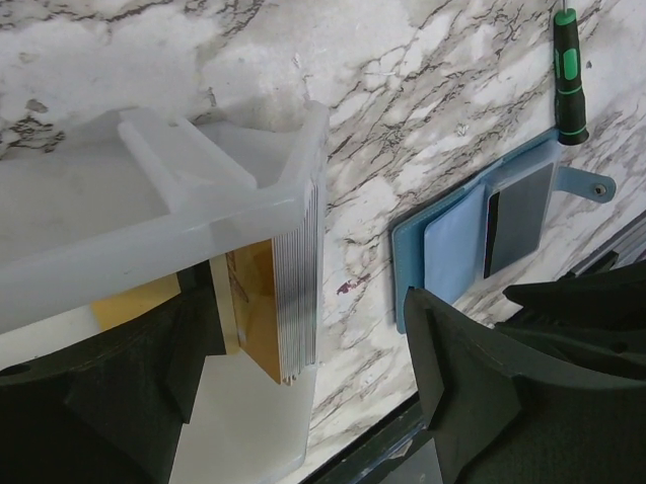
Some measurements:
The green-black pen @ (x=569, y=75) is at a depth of 24cm.
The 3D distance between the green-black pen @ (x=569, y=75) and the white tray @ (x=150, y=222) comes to 27cm.
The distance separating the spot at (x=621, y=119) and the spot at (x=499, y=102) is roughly 19cm.
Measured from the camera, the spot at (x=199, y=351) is 13cm away.
